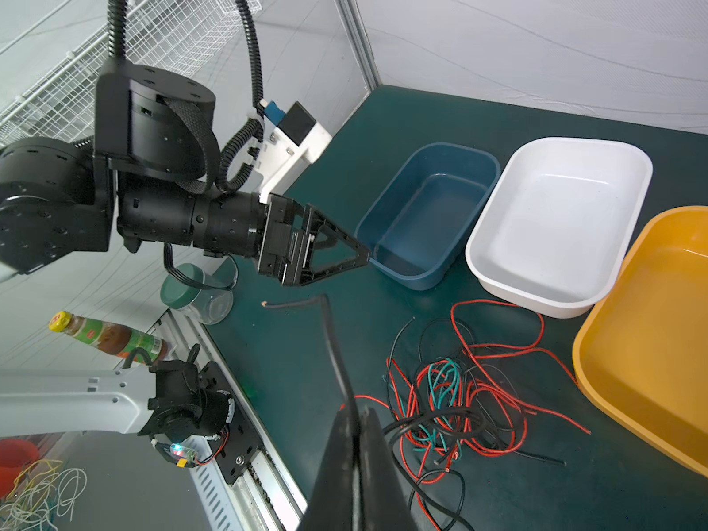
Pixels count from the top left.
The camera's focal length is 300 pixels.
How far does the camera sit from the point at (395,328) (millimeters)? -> 470 mm
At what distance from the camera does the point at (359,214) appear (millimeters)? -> 613 mm
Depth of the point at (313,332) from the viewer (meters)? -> 0.527 m
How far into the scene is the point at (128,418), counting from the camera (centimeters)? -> 36.5 cm
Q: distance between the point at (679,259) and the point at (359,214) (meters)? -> 0.469 m
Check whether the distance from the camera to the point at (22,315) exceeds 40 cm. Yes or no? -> yes
